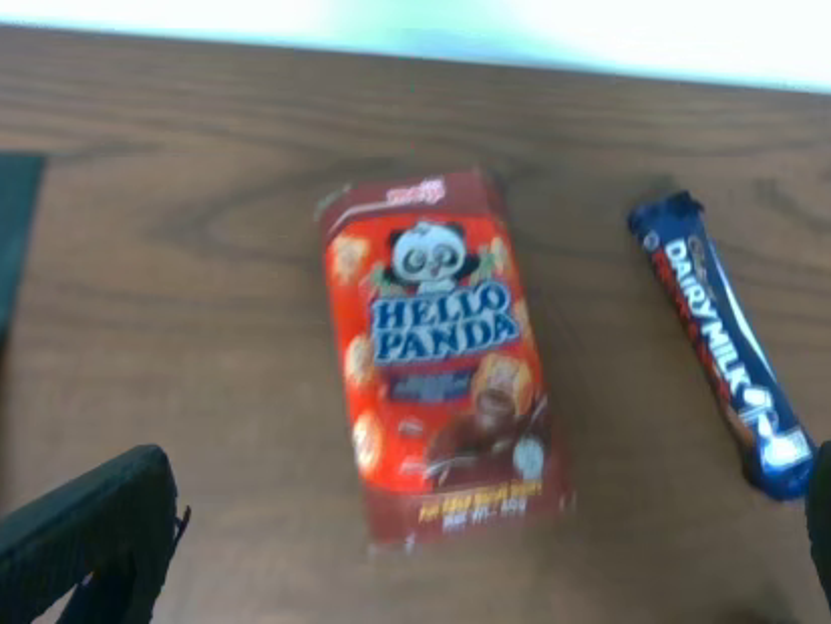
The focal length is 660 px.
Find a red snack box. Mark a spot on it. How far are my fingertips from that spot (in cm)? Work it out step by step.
Where the fingertips would meet: pixel (479, 498), depth: about 9.5 cm
Red snack box: pixel (457, 451), depth: about 23.7 cm
Ahead = object depth - fingertip depth = 23.7 - 9.5 = 14.2 cm
Right of the fingertips: about -0.8 cm
Down from the fingertips: about 3.5 cm
Distance = sqrt(ahead^2 + right^2 + down^2) = sqrt(14.2^2 + (-0.8)^2 + 3.5^2) = 14.6 cm
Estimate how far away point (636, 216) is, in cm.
32.6
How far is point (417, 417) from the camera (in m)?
0.239
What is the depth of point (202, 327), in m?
0.278
